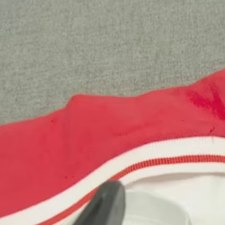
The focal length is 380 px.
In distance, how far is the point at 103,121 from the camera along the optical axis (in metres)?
0.197

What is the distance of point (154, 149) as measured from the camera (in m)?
0.176

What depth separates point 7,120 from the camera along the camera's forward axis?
0.229 metres

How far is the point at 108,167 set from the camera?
0.181 metres

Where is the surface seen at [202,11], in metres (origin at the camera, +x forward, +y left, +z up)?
(0.242, -0.057, 0.063)

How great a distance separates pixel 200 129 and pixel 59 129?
78 mm

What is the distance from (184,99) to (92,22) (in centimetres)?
9.5

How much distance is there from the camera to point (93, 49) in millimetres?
246

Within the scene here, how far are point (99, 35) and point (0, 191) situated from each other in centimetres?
11.4

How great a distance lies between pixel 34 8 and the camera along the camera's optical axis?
0.929ft

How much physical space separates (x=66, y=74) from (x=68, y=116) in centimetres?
3.9

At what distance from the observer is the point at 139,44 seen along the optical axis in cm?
23.9

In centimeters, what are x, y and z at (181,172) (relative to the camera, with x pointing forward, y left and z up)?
(16.7, -3.1, -2.7)

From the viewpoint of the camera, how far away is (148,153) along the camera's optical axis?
17.6cm

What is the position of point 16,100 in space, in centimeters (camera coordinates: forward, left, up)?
(23.7, 5.5, 0.6)

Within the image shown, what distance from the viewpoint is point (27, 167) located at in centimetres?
20.3
